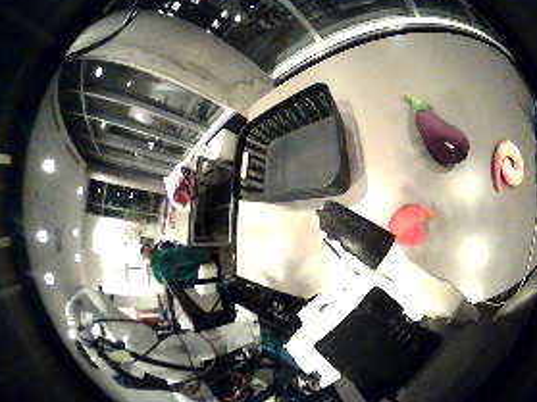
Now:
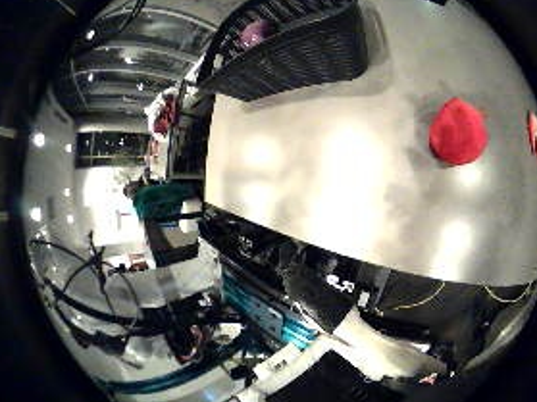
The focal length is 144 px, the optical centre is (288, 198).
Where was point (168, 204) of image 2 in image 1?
[186, 268]
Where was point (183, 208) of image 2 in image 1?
[201, 272]
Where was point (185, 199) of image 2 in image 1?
[201, 263]
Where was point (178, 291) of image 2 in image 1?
[225, 347]
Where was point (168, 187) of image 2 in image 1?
[186, 251]
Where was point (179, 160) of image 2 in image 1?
[194, 225]
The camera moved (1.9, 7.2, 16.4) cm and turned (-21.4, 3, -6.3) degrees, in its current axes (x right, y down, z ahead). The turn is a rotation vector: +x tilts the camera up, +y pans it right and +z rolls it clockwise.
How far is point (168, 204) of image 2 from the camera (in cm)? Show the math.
Same point in image 1: (186, 268)
Lens distortion: too large to triangulate
Estimated depth ≈ 149.8 cm
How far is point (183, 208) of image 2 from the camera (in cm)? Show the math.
Same point in image 1: (201, 272)
Lens distortion: too large to triangulate
Estimated depth ≈ 164.4 cm
